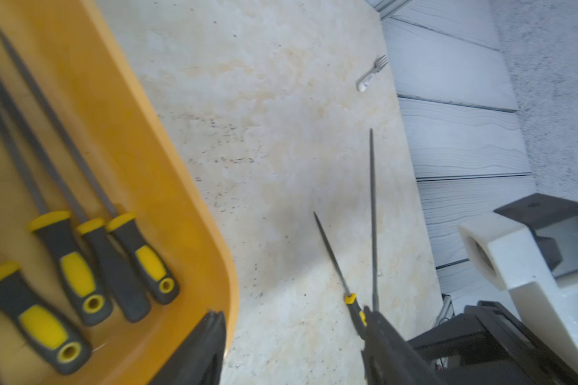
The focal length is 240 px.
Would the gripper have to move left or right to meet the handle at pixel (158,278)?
left

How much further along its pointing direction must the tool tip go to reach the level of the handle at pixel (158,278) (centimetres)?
5 cm

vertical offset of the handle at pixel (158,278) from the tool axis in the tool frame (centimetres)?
3 cm down

